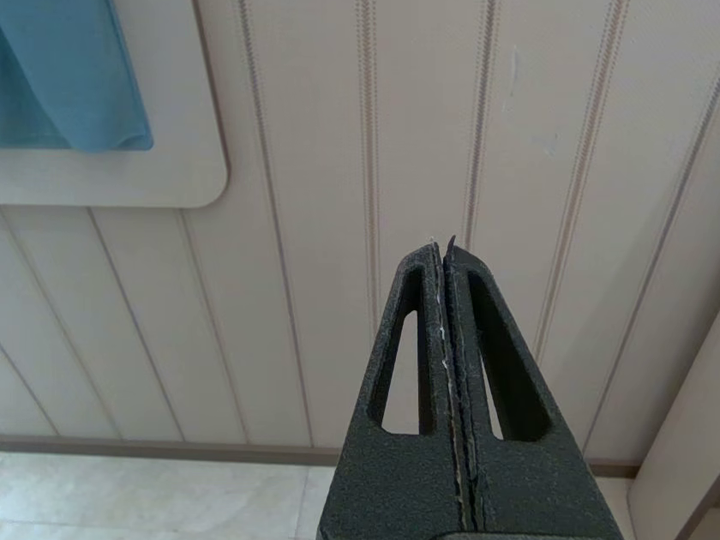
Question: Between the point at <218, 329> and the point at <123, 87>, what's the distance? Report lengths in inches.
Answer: 14.0 inches

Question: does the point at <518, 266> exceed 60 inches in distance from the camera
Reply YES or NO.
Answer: NO

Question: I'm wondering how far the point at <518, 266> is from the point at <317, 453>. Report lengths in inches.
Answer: 22.4 inches

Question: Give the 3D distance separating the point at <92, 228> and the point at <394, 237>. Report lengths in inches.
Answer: 14.6 inches

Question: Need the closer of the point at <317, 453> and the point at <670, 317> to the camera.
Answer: The point at <670, 317>

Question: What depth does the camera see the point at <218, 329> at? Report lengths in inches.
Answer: 30.9 inches

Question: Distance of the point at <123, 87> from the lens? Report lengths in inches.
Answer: 21.6 inches

